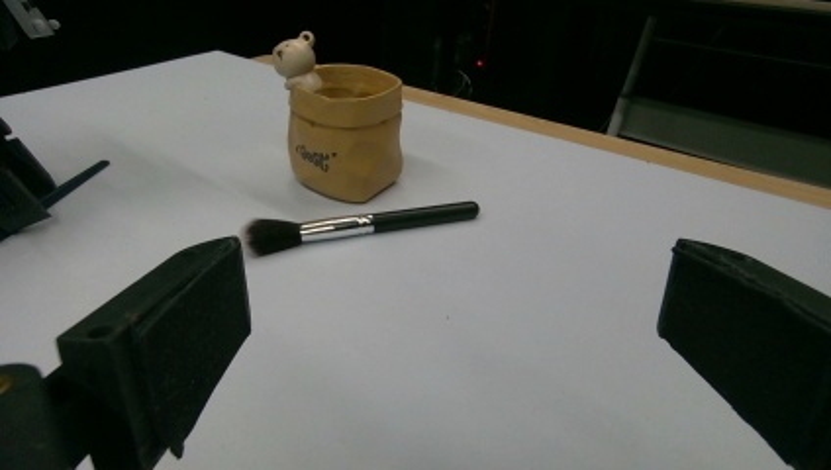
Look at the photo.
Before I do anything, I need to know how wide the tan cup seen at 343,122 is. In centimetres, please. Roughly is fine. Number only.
8
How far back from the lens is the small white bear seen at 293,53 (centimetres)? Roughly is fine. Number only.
27
